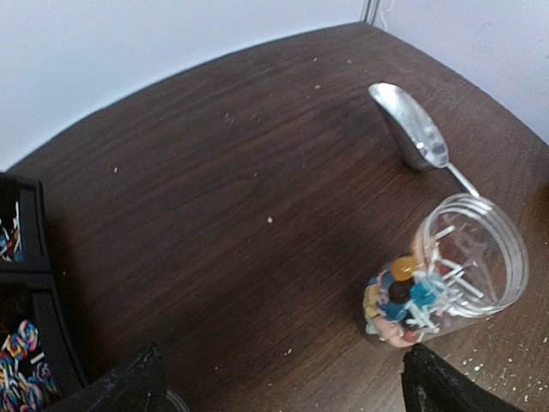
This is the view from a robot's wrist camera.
> The jar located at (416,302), relative to the gripper: left side or right side?
right
> Estimate the straight-line distance from the gripper tips to the metal scoop. Give it in inches. Leave out the unit.
10.8
> In the direction the gripper is pointing, how far off is the jar, in inches? Leave out the unit.
2.0
